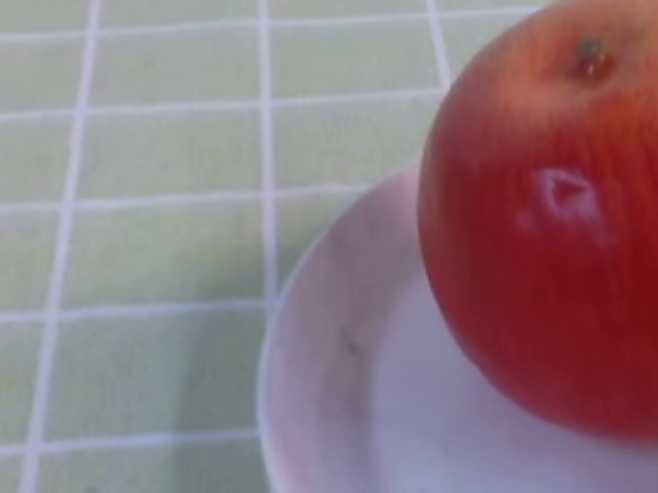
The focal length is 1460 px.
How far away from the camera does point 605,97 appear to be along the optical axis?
23.4 centimetres

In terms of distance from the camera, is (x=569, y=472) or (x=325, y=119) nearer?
(x=569, y=472)

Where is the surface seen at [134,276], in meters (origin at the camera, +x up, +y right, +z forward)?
(-0.007, -0.044, 0.332)

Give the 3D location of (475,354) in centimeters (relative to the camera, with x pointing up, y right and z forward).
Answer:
(-1.9, 2.6, 25.5)

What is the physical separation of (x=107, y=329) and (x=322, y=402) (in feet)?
0.193

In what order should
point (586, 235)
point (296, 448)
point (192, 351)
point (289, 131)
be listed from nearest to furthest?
point (586, 235) < point (296, 448) < point (192, 351) < point (289, 131)

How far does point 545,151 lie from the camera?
233mm

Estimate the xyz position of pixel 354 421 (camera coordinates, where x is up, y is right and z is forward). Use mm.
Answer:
(-35, 5, 286)

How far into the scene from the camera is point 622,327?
23.2 cm

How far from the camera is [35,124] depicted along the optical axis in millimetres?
381

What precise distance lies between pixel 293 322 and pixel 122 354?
0.043 meters

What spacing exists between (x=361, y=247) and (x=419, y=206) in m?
0.055

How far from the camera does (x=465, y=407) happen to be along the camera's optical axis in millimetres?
289

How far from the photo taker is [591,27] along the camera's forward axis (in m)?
0.248

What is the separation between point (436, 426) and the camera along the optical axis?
0.285 metres

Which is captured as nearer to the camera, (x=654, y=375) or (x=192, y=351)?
(x=654, y=375)

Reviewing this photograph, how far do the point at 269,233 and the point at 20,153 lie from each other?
73mm

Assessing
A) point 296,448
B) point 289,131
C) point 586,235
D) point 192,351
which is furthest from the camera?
point 289,131

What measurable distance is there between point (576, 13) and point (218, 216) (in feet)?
0.397

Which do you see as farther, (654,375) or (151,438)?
(151,438)

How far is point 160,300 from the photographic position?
0.324 m

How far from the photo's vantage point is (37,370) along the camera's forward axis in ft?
1.014

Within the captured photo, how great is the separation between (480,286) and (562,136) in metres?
0.029
